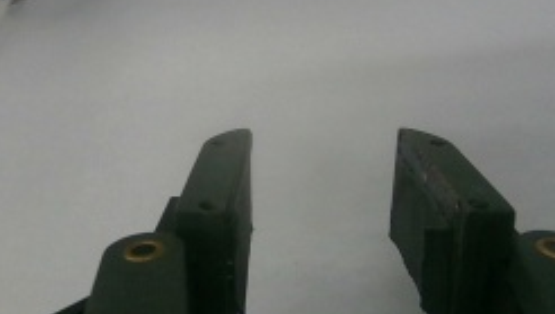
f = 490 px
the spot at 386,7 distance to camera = 17 cm
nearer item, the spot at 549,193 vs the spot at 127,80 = the spot at 549,193
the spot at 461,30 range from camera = 16 cm
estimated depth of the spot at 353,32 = 17 cm
